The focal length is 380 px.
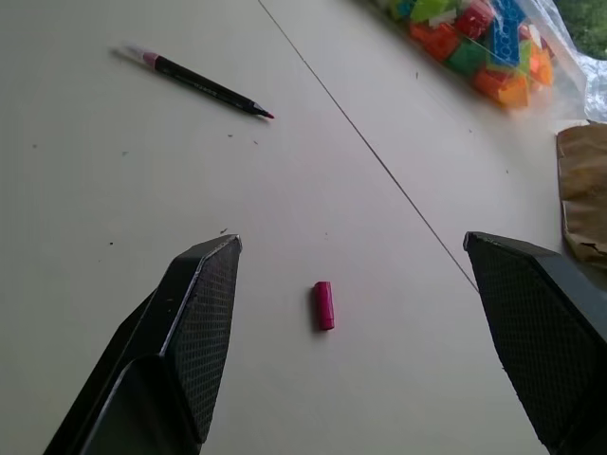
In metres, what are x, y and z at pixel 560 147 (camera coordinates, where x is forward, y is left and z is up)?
(0.513, -0.362, 0.111)

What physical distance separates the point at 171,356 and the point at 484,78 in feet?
1.798

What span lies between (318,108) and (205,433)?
0.333 meters

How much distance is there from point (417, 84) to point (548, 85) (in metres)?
0.259

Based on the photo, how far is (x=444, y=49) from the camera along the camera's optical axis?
0.490 metres

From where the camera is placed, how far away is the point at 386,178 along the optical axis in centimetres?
35.2

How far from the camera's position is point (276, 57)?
378 mm

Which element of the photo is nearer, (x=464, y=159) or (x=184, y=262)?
(x=184, y=262)

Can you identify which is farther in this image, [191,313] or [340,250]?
[340,250]

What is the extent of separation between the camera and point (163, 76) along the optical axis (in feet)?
1.009

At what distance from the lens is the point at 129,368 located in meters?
0.056

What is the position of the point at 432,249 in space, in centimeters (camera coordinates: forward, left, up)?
(33.1, -11.8, -2.0)

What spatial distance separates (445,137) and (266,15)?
241 millimetres

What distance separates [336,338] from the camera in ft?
0.809

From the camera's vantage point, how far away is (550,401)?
67 millimetres

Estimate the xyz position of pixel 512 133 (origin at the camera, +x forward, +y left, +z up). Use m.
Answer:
(0.487, -0.281, 0.124)

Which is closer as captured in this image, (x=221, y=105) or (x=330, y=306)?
(x=330, y=306)

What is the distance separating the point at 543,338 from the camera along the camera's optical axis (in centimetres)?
6.8

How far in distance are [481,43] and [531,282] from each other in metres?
0.512

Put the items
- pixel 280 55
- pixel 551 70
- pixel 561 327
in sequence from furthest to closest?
pixel 551 70 > pixel 280 55 > pixel 561 327

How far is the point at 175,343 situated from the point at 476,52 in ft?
1.763

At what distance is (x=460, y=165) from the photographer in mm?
407

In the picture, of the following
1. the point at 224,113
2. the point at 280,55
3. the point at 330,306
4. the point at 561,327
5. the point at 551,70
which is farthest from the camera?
the point at 551,70
